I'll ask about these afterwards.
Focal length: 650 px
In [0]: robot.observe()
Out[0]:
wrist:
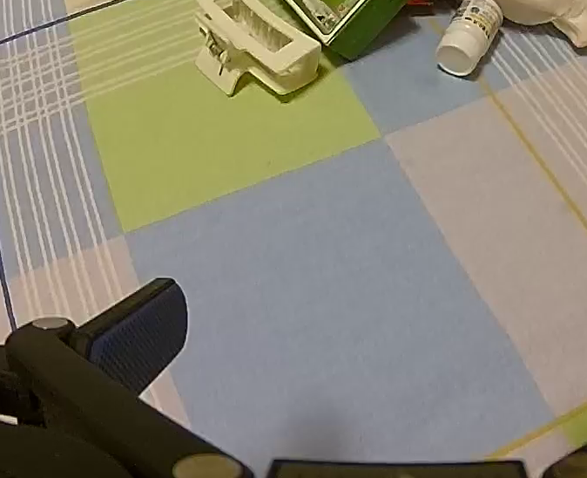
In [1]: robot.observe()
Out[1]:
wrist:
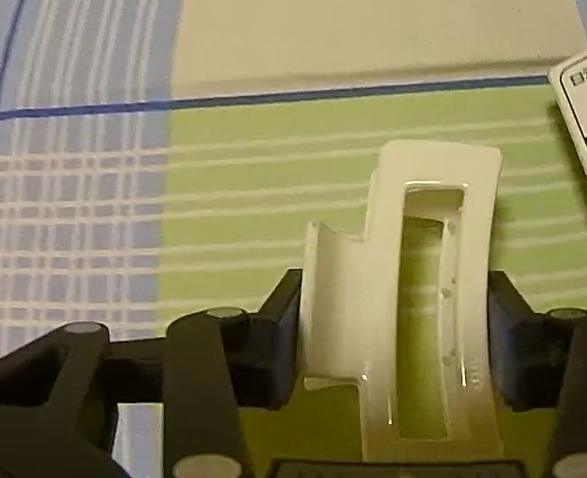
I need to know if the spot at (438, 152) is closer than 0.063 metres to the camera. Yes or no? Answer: No.
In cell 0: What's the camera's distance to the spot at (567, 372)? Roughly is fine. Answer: 0.28 metres.
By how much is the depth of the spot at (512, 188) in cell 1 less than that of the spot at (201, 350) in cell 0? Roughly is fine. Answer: 0.11 metres.
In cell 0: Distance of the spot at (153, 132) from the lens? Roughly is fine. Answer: 0.36 metres.
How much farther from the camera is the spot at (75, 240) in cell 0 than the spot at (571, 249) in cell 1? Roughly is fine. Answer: 0.15 metres.
